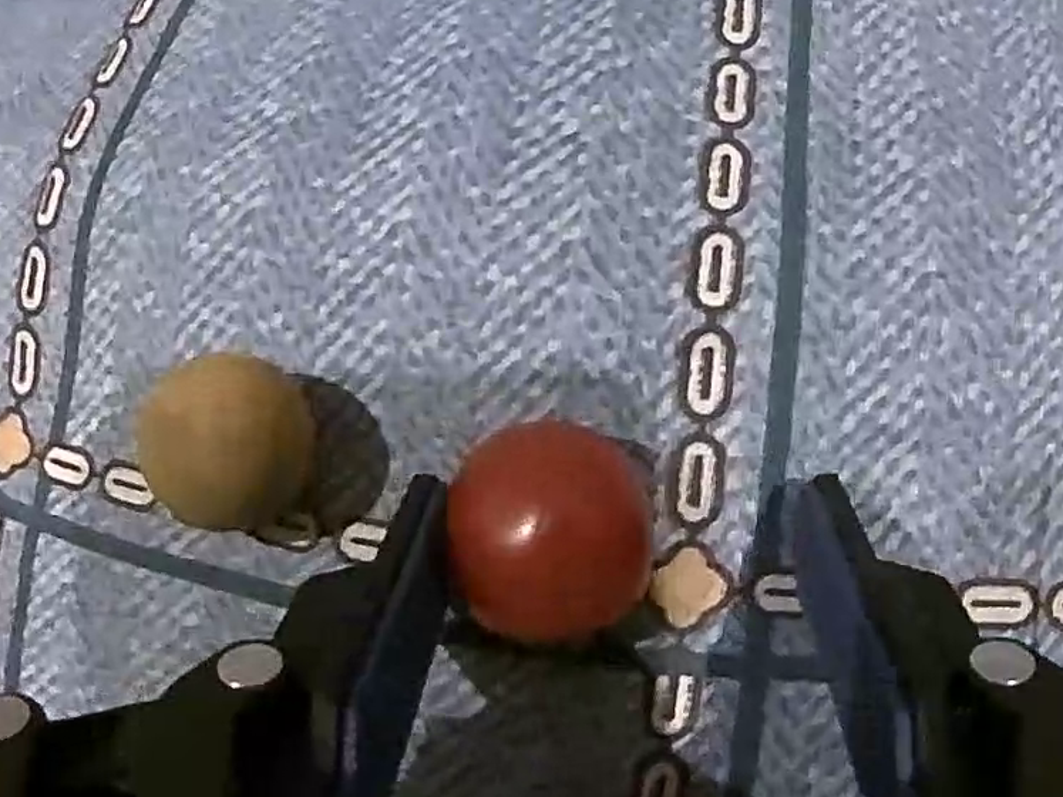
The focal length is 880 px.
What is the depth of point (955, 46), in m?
0.15
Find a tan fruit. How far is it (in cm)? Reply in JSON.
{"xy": [226, 439], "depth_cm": 11.3}
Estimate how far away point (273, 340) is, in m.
0.14
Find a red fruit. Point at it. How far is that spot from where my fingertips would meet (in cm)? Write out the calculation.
Where the fingertips would meet: pixel (626, 519), depth ≈ 12.9 cm
Red fruit: pixel (547, 547), depth ≈ 10.4 cm
Forward = object depth − fingertip depth = 10.4 − 12.9 = -2.5 cm
Right of the fingertips ≈ -1.0 cm
Down from the fingertips ≈ -0.4 cm
Straight-line distance = √(forward² + right² + down²) = √((-2.5)² + (-1.0)² + (-0.4)²) = 2.7 cm
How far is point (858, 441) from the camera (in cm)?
12.6
